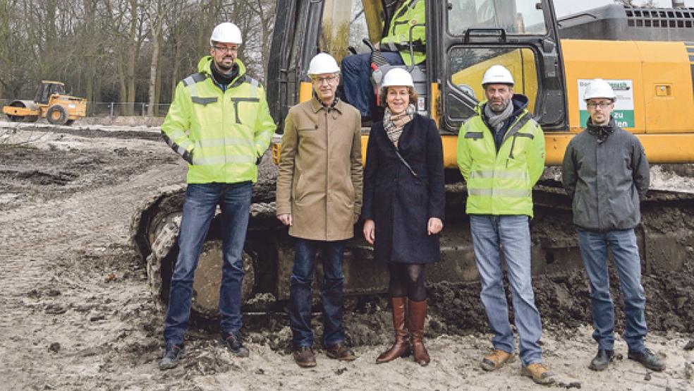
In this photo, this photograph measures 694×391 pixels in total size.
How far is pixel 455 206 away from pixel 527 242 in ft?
3.50

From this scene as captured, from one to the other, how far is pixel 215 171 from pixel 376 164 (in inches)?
40.3

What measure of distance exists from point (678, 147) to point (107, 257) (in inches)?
222

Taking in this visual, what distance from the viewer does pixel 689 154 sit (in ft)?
16.1

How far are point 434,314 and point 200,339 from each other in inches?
70.5

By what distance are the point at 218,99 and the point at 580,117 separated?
8.78 feet

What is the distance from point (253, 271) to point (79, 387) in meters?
1.46

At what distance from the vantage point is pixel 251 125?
13.3ft

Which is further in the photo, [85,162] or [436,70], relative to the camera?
[85,162]

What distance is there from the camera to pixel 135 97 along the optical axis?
1629 inches

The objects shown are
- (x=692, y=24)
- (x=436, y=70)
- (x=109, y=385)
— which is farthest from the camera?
(x=692, y=24)

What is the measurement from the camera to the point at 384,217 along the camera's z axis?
402 centimetres

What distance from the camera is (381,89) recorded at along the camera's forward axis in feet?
13.3

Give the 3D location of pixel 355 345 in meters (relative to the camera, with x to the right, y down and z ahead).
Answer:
(0.06, 1.07, 4.50)

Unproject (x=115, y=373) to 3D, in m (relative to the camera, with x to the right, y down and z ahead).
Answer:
(-1.42, 1.09, 3.88)

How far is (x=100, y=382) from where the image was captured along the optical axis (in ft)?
12.2

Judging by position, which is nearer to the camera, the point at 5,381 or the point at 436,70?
the point at 5,381

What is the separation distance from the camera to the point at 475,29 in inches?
176

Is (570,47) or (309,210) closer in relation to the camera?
(309,210)

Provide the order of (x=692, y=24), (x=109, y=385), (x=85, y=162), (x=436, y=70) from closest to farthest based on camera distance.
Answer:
(x=109, y=385), (x=436, y=70), (x=692, y=24), (x=85, y=162)

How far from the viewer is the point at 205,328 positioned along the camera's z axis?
4.62 metres

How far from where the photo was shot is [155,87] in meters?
35.5

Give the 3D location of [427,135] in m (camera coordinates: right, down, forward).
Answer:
(0.50, -0.38, 3.97)
